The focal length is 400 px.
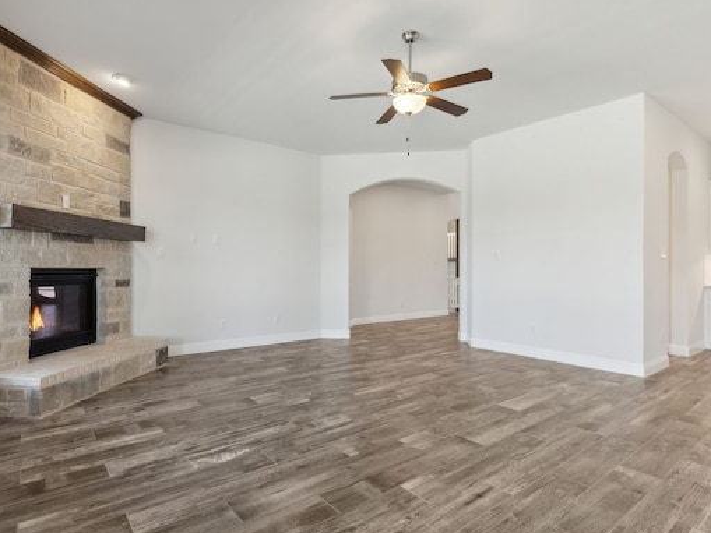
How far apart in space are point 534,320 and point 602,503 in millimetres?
3471

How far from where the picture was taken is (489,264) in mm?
5885

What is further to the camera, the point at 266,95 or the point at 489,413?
the point at 266,95

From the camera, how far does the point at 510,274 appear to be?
562cm

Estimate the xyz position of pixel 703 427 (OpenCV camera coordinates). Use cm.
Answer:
(255, 119, 312)

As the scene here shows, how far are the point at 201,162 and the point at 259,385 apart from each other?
3.14m

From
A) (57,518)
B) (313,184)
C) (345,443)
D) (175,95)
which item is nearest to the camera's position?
(57,518)

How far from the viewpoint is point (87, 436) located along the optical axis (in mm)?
2671

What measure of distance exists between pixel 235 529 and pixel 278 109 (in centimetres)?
413

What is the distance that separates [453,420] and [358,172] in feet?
14.5

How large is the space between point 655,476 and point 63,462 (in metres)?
3.42

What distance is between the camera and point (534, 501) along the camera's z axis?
2.07 m

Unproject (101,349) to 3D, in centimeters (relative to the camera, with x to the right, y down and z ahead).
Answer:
(-260, 85, 398)

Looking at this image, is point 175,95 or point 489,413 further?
point 175,95

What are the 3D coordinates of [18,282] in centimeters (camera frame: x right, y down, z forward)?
(-287, 14, 328)

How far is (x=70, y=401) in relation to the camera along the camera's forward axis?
10.5 feet

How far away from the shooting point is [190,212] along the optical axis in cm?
522

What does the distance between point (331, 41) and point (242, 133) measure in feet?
8.59

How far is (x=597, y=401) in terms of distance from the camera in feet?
11.9

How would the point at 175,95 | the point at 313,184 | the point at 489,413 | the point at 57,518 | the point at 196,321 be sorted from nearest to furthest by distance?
the point at 57,518 → the point at 489,413 → the point at 175,95 → the point at 196,321 → the point at 313,184

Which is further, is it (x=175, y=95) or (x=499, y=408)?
(x=175, y=95)

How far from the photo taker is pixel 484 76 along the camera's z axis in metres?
2.89

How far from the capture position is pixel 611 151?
4.64 meters
